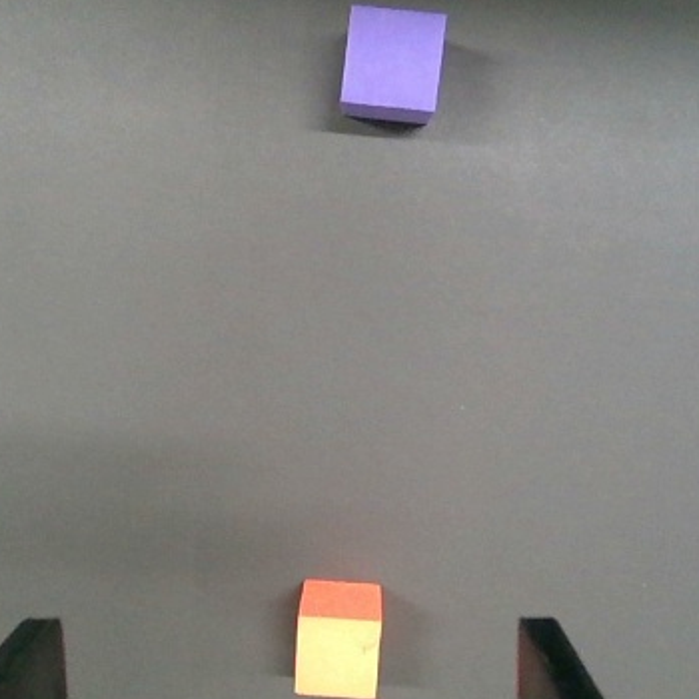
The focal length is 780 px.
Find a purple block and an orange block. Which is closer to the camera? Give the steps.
Purple block: pixel (394, 44), depth ~ 48.8 cm
Orange block: pixel (342, 614), depth ~ 56.3 cm
Compare the depths: 48.8 < 56.3
Closer to the camera: purple block
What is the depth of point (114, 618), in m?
0.628
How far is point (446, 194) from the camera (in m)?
0.557
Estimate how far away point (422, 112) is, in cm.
49.9
